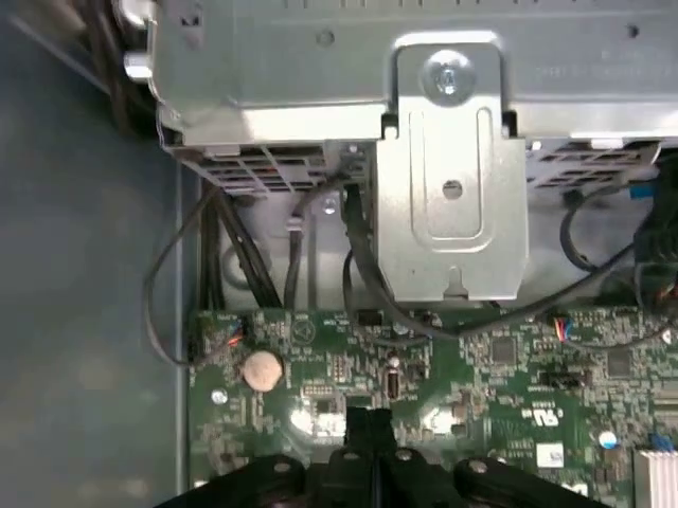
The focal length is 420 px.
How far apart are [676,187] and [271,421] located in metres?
0.20

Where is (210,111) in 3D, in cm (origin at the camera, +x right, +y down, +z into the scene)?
(-4.2, -4.9, 14.0)

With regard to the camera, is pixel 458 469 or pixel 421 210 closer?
pixel 458 469

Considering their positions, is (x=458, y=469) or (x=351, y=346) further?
(x=351, y=346)

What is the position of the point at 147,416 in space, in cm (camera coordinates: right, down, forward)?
(-8.1, 6.8, 17.9)

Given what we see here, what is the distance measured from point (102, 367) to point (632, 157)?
8.41 inches

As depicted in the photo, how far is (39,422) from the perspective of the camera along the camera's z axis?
0.11m

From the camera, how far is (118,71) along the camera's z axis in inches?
5.28

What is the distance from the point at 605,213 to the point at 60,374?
0.848 ft

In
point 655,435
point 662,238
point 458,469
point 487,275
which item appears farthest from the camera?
point 655,435

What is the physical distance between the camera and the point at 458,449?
21.2cm

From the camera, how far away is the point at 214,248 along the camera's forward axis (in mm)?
234

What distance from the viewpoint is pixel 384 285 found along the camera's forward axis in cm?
14.6

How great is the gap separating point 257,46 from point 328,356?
14.5 centimetres

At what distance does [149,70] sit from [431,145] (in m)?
0.09

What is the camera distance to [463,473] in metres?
0.10

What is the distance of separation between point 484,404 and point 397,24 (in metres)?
0.18

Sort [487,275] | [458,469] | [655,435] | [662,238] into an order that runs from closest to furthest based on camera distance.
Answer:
[458,469]
[487,275]
[662,238]
[655,435]

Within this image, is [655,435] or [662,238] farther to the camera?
[655,435]

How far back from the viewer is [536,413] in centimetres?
21.1

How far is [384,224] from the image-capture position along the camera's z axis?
135 millimetres

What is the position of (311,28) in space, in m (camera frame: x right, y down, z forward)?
(-0.008, -0.077, 0.138)

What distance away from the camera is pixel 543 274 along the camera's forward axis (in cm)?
22.6
